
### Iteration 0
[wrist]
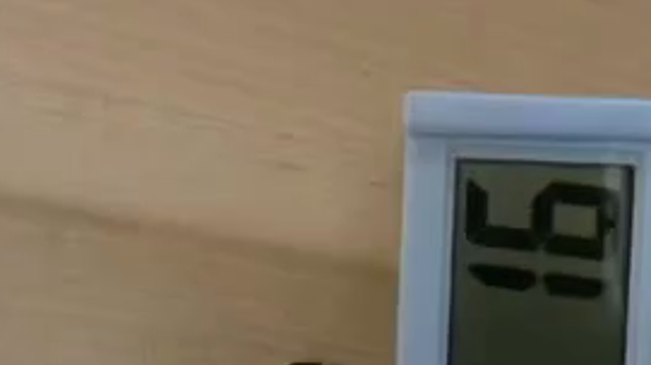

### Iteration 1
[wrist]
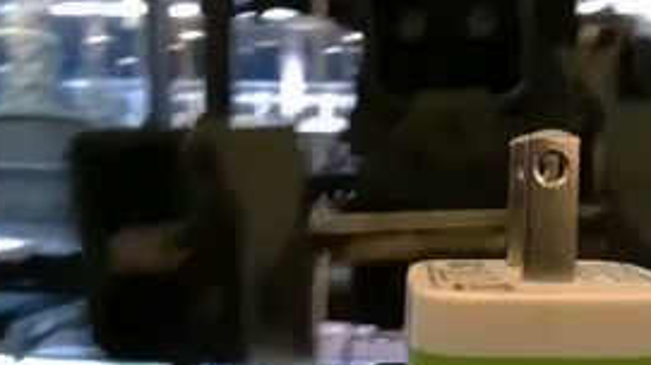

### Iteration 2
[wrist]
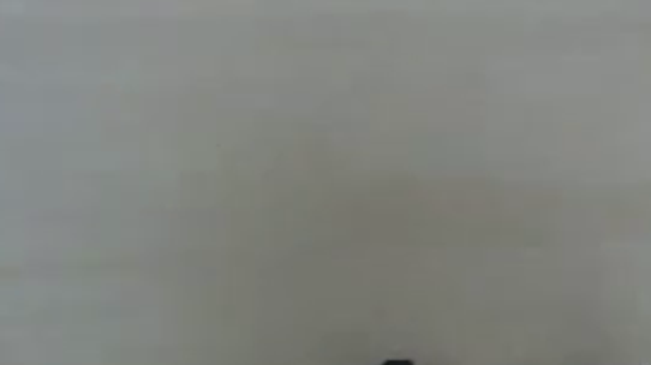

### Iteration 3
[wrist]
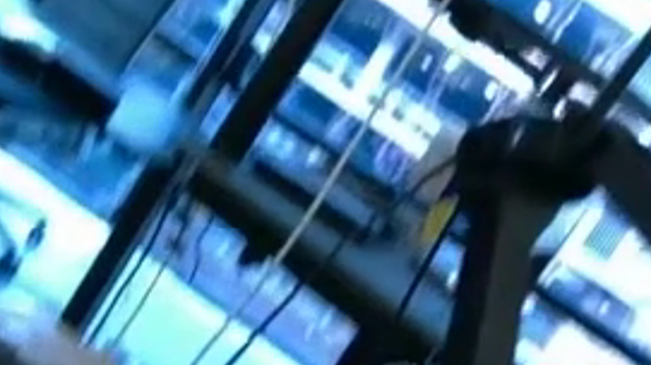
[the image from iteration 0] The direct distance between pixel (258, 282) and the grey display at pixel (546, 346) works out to 1.6 inches.
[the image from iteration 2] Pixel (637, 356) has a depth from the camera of 4.3 inches.
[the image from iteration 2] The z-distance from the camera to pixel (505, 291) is 4.3 inches.
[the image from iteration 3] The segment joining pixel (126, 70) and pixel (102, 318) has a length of 35.7 inches.
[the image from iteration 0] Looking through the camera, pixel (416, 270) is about 3.6 inches away.
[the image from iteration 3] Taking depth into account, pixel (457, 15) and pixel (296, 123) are 93.6 inches apart.
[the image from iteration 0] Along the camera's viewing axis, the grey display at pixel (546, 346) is 3.5 inches out.
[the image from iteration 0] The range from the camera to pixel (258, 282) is 4.3 inches.
